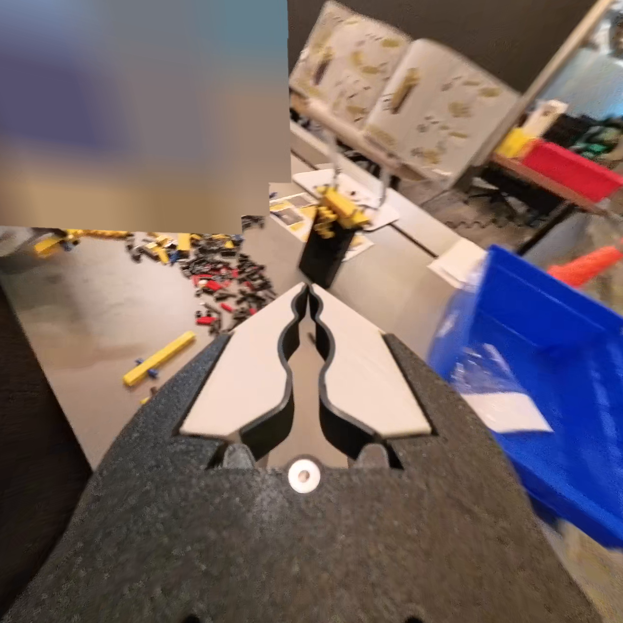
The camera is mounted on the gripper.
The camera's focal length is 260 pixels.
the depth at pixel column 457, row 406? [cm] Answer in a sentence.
Pixel column 457, row 406 appears at a camera distance of 7.1 cm.
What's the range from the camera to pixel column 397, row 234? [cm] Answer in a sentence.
The distance from the camera to pixel column 397, row 234 is 55.3 cm.
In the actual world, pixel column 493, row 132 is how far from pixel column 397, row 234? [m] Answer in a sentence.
The actual distance between pixel column 493, row 132 and pixel column 397, row 234 is close to 0.223 m.
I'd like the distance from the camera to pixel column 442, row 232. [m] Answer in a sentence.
The estimated depth of pixel column 442, row 232 from the camera is 0.622 m.
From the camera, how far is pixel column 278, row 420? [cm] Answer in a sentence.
The estimated depth of pixel column 278, row 420 from the camera is 6.9 cm.
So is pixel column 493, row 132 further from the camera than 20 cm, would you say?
yes
